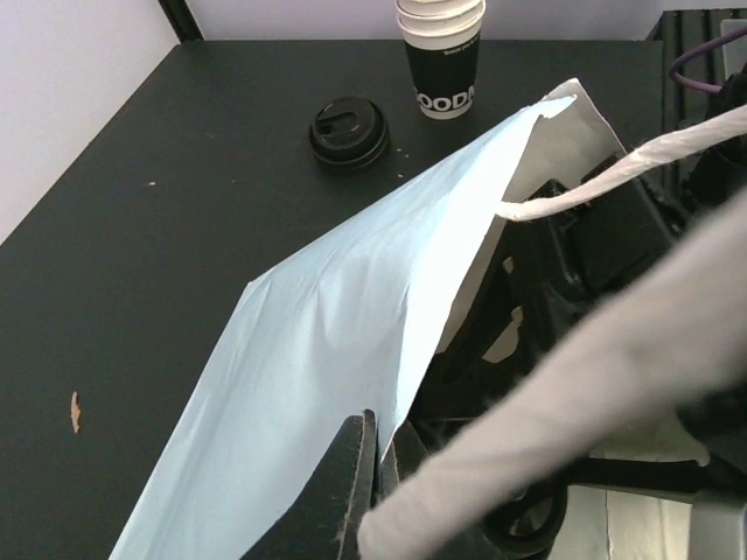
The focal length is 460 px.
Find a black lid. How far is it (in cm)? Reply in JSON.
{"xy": [348, 133], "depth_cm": 48.0}
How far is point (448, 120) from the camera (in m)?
0.525
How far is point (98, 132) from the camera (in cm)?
64.4
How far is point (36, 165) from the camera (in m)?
0.598
